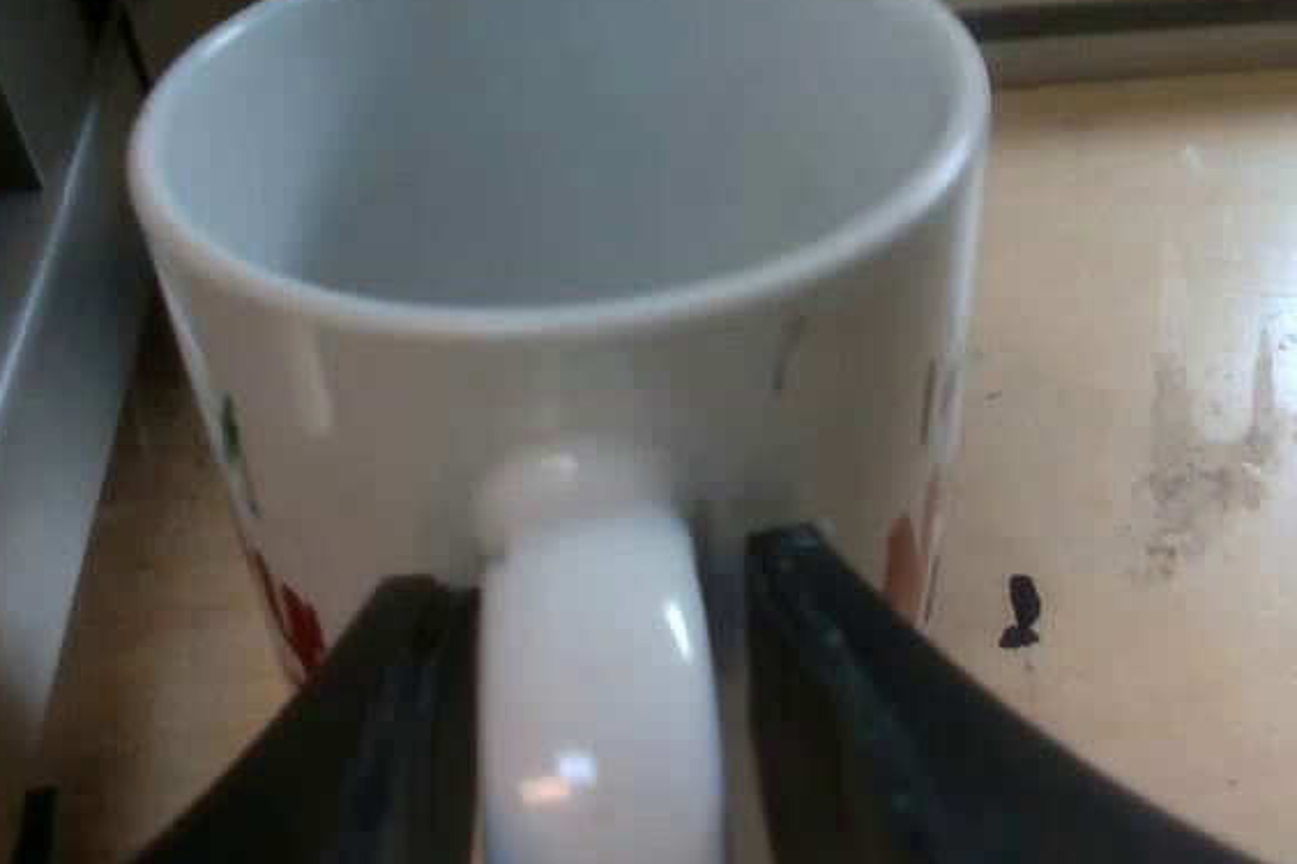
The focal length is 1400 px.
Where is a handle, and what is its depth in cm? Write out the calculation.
Position in the image: (595, 685)
Opposite edges: (480, 655), (710, 655)
Size in pixels = 710 - 480 = 230 px
Real size ≈ 1.5 cm
Distance = focal length * real size / size in pixels = 1400 * 1.5 / 230 = 9.1 cm
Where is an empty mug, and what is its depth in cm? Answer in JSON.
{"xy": [560, 201], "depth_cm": 18.3}
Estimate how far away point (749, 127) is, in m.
0.17
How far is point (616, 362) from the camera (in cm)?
10.5
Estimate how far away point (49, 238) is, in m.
0.20
